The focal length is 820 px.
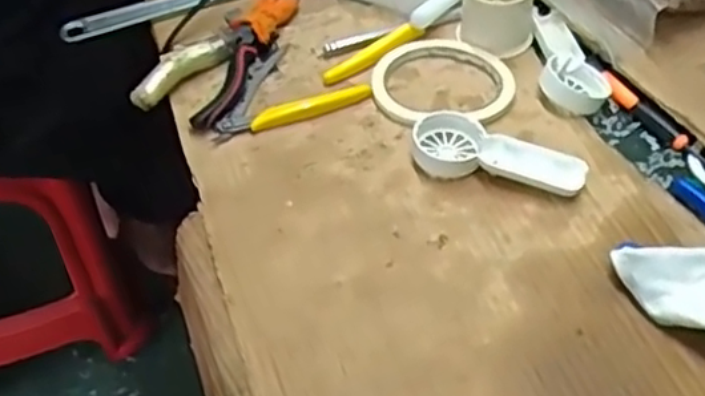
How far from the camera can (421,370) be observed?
1.506ft

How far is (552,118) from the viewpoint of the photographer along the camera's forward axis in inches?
22.73

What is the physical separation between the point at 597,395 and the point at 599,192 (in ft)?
0.462

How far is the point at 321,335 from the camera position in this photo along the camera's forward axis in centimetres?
47.5

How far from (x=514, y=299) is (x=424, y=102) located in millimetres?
165

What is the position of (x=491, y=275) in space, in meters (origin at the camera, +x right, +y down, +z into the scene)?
(0.083, 0.046, 0.500)

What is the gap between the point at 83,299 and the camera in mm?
1118

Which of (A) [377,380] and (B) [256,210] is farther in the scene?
(B) [256,210]

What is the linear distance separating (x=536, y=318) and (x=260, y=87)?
0.265 meters

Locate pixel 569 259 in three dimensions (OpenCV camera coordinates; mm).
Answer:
(130, 37, 503)

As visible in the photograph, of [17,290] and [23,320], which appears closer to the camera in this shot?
[23,320]

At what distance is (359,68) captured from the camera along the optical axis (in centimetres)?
61.6

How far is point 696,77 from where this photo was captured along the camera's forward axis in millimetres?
592

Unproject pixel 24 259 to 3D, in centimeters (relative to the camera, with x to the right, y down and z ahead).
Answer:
(-49.0, 9.3, 121.5)

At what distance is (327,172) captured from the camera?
1.822 feet

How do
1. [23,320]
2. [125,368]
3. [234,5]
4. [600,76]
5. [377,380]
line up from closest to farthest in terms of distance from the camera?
[377,380] < [600,76] < [234,5] < [23,320] < [125,368]

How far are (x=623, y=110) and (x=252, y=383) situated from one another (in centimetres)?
32.0

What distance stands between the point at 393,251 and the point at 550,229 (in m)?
0.099

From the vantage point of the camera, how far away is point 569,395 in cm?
44.7

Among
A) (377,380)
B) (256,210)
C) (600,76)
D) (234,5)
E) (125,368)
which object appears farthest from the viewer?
(125,368)

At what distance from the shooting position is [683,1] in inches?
23.89

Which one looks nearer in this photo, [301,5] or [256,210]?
[256,210]
